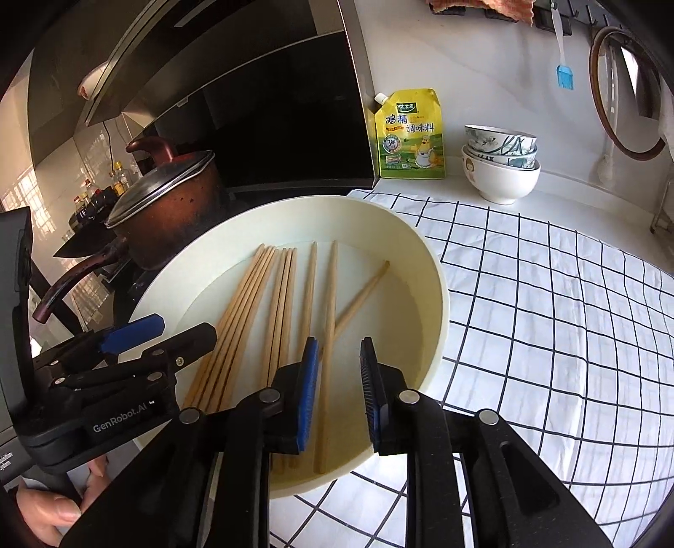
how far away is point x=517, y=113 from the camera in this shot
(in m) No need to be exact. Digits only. 0.29
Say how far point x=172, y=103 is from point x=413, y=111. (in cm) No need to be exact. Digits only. 60
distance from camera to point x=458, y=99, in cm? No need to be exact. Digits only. 32
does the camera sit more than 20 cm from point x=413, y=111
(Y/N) Y.
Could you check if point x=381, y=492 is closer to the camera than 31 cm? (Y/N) Y.
